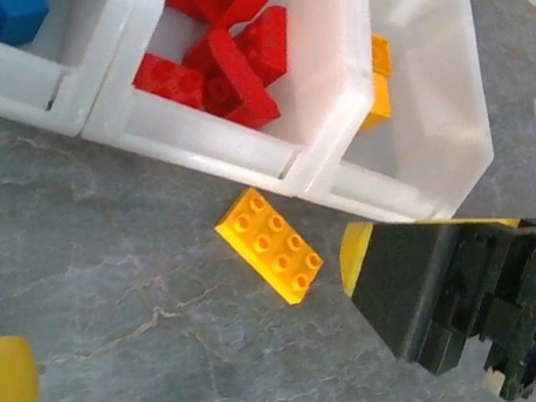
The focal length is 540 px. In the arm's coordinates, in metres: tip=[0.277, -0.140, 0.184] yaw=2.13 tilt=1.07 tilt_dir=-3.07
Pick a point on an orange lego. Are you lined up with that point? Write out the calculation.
Orange lego: pixel (254, 228)
Spot straight below the gripper: (24, 390)
Gap right in the image ≈ 0.102 m
Gap up in the image ≈ 0.085 m
Image right, in the arm's axes = (cos(yaw), sin(yaw)) = (cos(2.13), sin(2.13)) = (-0.531, 0.848)
Image up, in the arm's axes = (-sin(yaw), cos(yaw)) = (-0.848, -0.531)
Move = gap right × image right + gap up × image up = 0.102 × (-0.531, 0.848) + 0.085 × (-0.848, -0.531) = (-0.126, 0.041) m
Target = tip + move = (0.277, -0.140) + (-0.126, 0.041) = (0.151, -0.099) m
Distance to move = √((-0.126)² + 0.041²) = 0.133 m
Lined up (within 0.02 m)? 0.133 ≥ 0.02, so no
